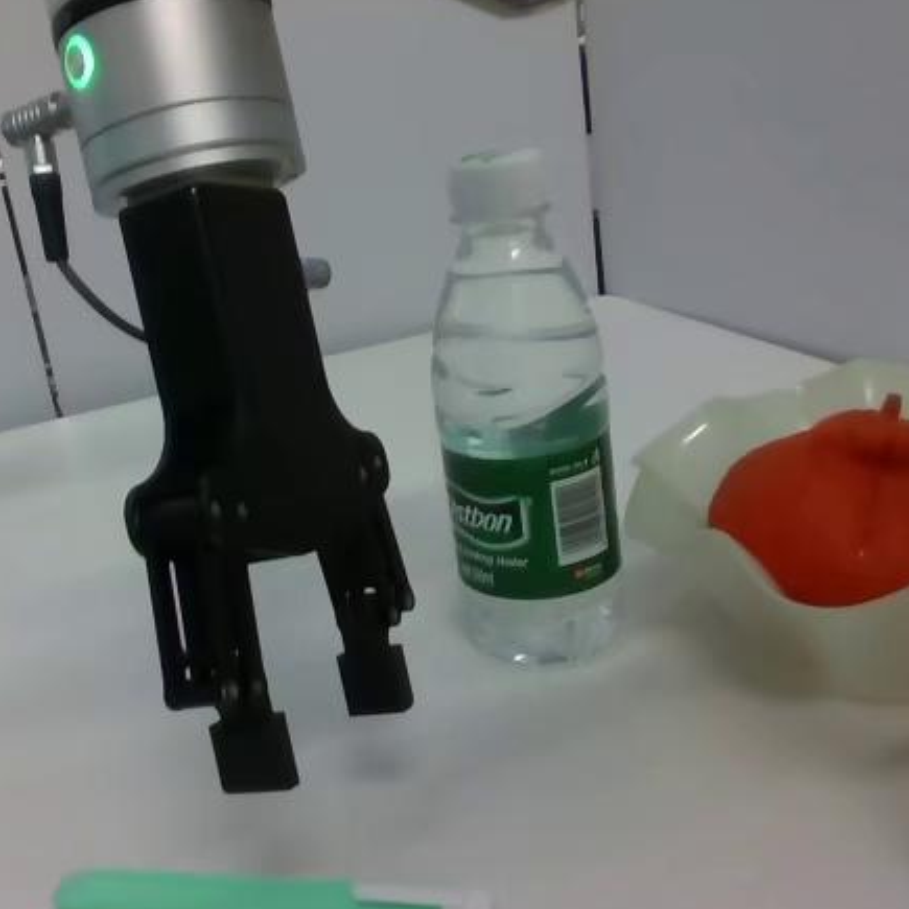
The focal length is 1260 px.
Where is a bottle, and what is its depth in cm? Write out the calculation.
Location: (527, 416)
Edge pixels: (491, 156), (553, 664)
Size in pixels = sqrt((553 - 491)**2 + (664 - 156)**2) = 512 px
Physical size ~ 18.0 cm
Depth = focal length * physical size / size in pixels = 1260 * 18.0 / 512 = 44.3 cm
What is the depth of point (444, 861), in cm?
36.6
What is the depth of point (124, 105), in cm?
30.1
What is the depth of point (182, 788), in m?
0.420
